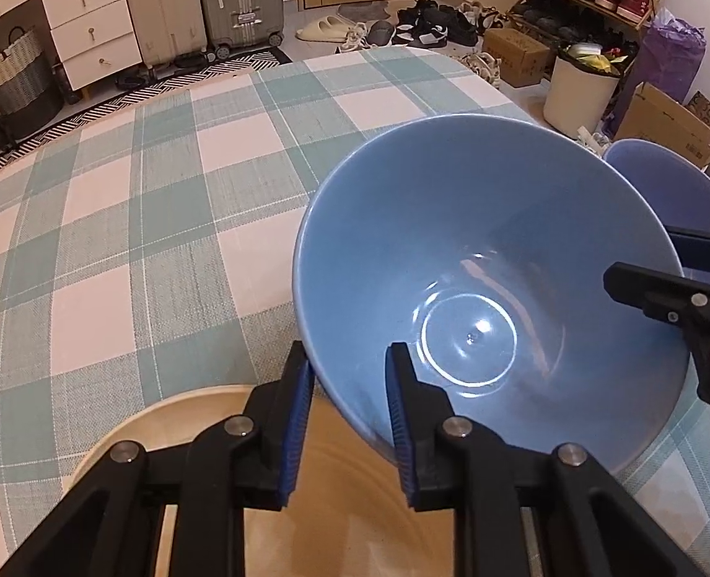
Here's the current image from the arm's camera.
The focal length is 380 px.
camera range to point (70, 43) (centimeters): 119.7
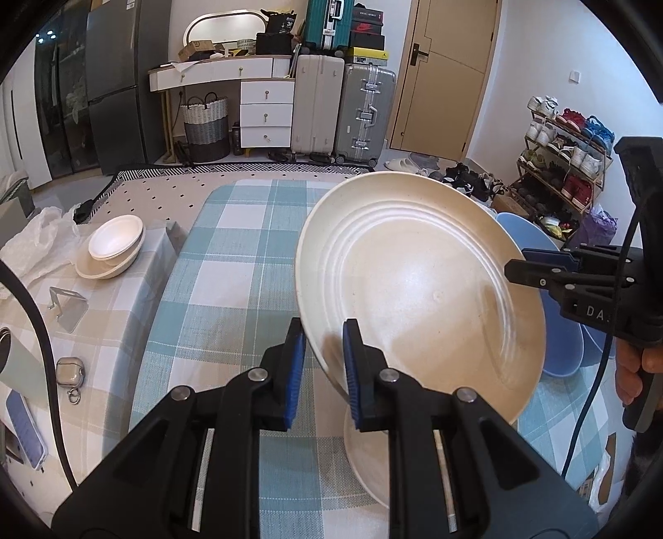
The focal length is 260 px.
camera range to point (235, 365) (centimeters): 29.1
